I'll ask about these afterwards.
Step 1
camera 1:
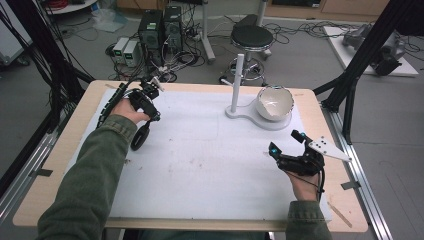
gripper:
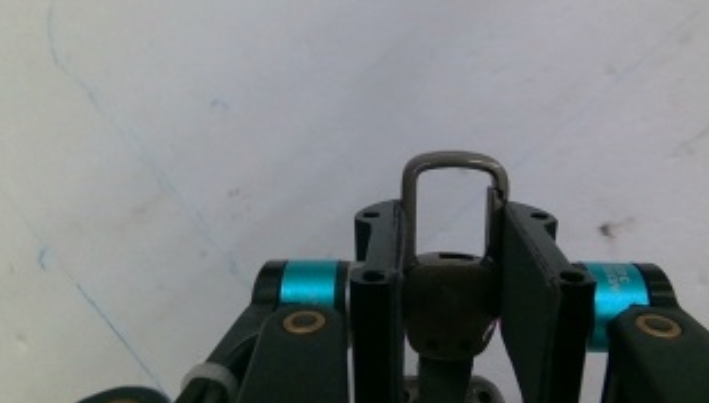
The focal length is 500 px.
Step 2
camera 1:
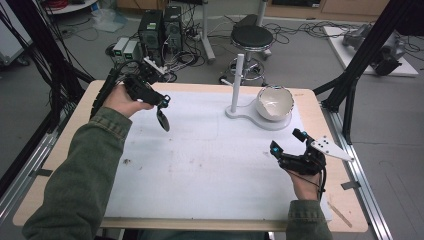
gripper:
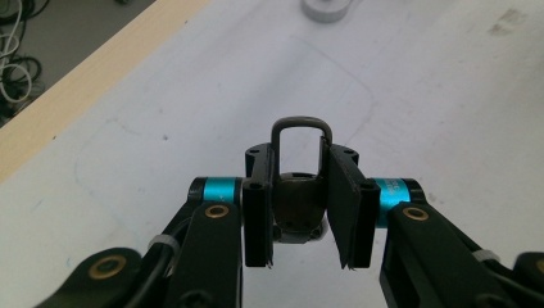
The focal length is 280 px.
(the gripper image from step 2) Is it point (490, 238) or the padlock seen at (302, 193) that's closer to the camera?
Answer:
The padlock seen at (302, 193) is nearer the lens.
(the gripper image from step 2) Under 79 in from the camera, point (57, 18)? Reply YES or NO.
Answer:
YES
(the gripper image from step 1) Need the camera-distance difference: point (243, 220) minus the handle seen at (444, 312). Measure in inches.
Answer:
Approximately 4.3 in.
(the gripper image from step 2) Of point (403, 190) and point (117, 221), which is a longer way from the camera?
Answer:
Point (117, 221) is deeper.
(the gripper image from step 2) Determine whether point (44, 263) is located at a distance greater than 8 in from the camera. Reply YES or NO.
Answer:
YES
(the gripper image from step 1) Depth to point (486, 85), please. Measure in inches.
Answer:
Close to 7.3 in.
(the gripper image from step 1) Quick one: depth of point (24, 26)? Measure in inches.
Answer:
Looks like 8.5 in.
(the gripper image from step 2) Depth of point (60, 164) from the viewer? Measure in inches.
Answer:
It's roughly 11.6 in from the lens.
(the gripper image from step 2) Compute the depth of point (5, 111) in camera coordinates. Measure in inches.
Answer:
The depth is 39.3 in.
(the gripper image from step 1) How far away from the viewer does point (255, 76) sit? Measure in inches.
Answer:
I'd say 7.9 in.
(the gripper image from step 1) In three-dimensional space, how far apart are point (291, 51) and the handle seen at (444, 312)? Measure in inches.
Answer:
Approximately 5.5 in.
